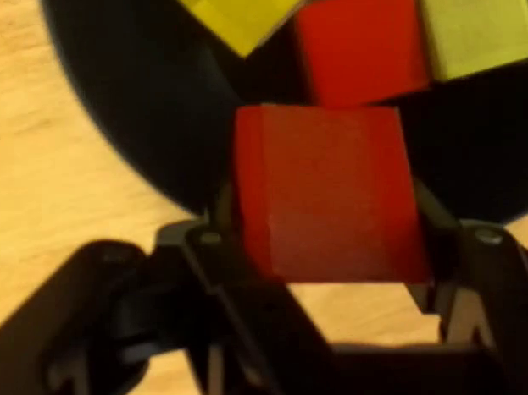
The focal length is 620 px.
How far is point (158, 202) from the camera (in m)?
0.254
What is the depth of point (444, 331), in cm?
13.1
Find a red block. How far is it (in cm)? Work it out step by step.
Location: (323, 175)
Endpoints: (237, 194), (414, 194)
Size in the image = 414 - 237 = 177 px
Real size ~ 4.2 cm
Depth = focal length * real size / size in the image = 620 * 4.2 / 177 = 14.7 cm
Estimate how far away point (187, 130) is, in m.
0.198
